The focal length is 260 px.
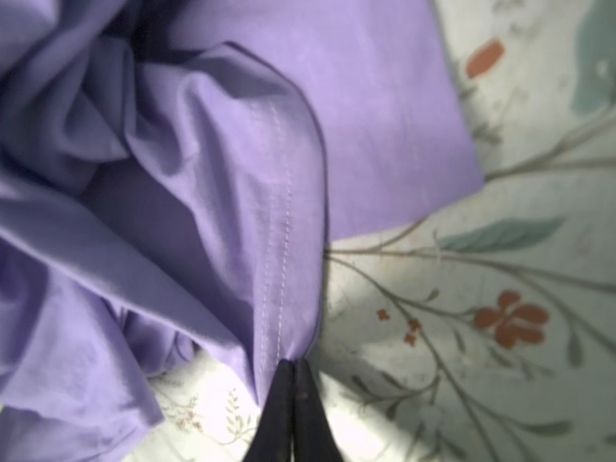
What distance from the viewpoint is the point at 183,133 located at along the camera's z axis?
82mm

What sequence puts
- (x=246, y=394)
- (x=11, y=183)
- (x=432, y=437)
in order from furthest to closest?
(x=246, y=394), (x=432, y=437), (x=11, y=183)

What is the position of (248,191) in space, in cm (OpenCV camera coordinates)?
(-2.1, -1.3, 9.0)

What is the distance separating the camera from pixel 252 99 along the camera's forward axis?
7.8cm

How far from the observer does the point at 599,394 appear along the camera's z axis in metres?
0.071

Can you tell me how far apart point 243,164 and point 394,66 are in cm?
5.4

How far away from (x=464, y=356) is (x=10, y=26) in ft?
0.476

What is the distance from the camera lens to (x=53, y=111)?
69 mm

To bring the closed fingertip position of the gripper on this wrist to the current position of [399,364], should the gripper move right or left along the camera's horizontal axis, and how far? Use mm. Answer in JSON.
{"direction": "right", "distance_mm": 37}

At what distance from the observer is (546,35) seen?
0.068 m

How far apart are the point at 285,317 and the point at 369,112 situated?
0.071m

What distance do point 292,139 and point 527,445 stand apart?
0.353 feet

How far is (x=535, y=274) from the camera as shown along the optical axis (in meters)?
0.074

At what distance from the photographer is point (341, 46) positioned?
0.078 m

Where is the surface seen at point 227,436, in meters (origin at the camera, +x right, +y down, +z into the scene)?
(-0.040, 0.094, 0.127)

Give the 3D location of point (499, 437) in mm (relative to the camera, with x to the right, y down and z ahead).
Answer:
(56, 56, 81)

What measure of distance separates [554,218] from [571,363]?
36 millimetres

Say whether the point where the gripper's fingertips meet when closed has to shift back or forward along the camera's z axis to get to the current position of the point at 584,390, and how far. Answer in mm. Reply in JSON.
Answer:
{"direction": "back", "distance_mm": 23}

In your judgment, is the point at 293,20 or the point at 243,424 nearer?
the point at 293,20

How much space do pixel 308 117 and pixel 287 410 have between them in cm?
8.0

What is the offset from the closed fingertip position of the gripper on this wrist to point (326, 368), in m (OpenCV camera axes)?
(0.013, 0.001, 0.006)

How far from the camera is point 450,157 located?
0.078 meters

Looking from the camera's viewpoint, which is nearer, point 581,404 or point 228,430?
point 581,404

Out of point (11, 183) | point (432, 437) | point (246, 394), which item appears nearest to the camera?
point (11, 183)

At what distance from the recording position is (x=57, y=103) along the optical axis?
0.226ft

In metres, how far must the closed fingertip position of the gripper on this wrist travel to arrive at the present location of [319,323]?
0.019

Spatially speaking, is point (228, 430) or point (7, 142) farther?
point (228, 430)
